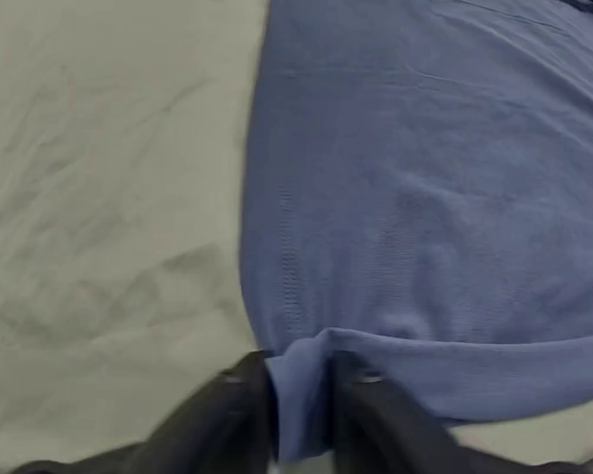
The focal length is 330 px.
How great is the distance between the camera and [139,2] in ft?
0.71

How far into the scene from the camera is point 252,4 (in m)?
0.21

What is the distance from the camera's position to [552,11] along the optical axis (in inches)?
9.66

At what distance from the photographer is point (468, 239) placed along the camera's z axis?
0.17 meters
